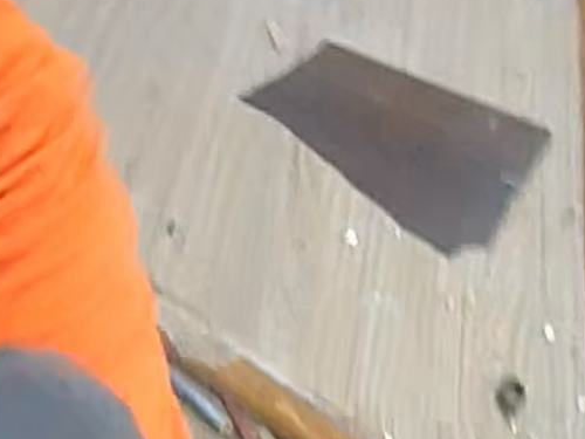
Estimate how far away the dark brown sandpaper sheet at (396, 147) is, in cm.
81.3
